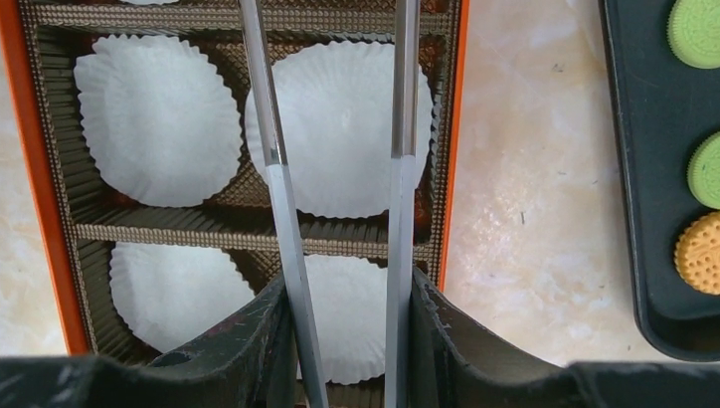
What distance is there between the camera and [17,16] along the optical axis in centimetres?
19.1

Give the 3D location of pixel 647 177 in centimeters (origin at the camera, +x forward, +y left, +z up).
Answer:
(23.4, -15.9, 1.5)

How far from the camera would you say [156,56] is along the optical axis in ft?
0.780

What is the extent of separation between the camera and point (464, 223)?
0.252 meters

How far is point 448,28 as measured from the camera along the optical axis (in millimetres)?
182

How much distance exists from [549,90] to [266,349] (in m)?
0.207

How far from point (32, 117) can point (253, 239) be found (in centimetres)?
11.6

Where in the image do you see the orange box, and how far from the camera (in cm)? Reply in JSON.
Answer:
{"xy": [34, 172], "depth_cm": 20.6}

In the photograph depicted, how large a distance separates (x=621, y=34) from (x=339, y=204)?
16.9 cm

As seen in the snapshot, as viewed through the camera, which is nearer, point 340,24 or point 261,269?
point 340,24

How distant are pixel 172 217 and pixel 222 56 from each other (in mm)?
93

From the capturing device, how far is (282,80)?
0.746 feet

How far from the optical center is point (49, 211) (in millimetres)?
213

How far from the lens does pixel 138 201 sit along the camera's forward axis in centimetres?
25.3

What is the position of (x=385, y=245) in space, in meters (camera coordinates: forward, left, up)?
(0.219, -0.013, -0.021)

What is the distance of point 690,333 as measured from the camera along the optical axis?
0.811 feet

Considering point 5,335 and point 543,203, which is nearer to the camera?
point 543,203

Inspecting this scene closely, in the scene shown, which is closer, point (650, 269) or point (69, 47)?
point (69, 47)
